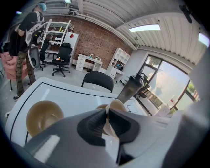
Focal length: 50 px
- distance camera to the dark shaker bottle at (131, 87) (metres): 0.24
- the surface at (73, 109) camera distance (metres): 0.16
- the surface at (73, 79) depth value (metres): 1.49
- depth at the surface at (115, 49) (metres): 2.67
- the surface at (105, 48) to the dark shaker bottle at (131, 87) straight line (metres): 3.02
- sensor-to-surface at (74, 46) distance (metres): 1.48
